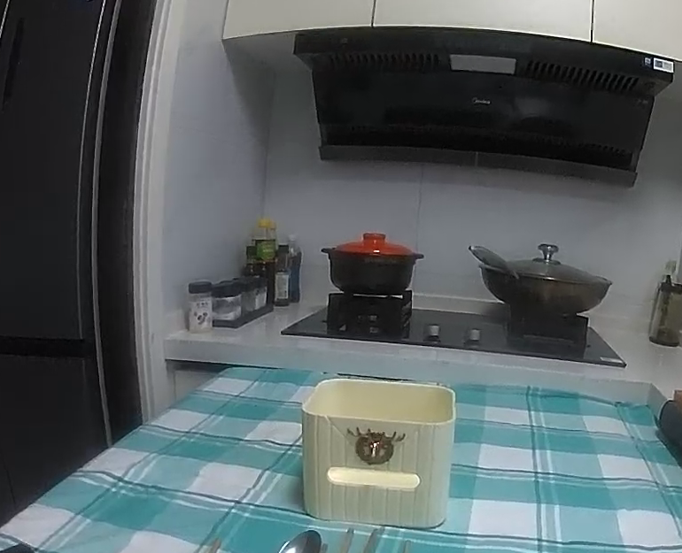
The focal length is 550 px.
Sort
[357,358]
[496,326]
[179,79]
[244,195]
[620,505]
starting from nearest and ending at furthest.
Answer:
[620,505]
[357,358]
[179,79]
[496,326]
[244,195]

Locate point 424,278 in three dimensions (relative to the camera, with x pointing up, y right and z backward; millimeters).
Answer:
(-4, 242, -1585)

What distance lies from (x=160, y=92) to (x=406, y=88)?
615mm

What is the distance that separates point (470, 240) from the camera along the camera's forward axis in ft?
5.049

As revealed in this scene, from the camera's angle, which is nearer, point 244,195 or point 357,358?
point 357,358

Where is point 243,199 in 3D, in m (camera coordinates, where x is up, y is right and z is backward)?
(0.225, -0.278, -1.527)

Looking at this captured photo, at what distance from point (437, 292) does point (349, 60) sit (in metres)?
0.713

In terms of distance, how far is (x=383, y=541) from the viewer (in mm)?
500

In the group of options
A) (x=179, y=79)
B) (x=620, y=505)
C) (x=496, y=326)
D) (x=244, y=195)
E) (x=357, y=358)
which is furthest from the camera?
(x=244, y=195)

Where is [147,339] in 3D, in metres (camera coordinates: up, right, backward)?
(-0.113, -0.415, -1.112)

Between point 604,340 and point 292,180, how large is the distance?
100.9 centimetres

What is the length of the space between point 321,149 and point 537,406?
0.953 meters

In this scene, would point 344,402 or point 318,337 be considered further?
point 318,337

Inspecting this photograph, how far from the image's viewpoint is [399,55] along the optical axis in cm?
125.0

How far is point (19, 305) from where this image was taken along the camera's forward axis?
1.221 m

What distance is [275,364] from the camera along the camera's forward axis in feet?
3.595

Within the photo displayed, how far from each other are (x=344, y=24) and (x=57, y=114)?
68.7 centimetres

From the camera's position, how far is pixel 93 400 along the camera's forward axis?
1160mm

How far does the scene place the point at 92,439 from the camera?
3.857 ft

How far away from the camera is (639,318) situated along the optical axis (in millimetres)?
1420

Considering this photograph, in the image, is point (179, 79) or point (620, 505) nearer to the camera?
point (620, 505)

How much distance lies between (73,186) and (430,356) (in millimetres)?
880

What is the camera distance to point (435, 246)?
1568mm
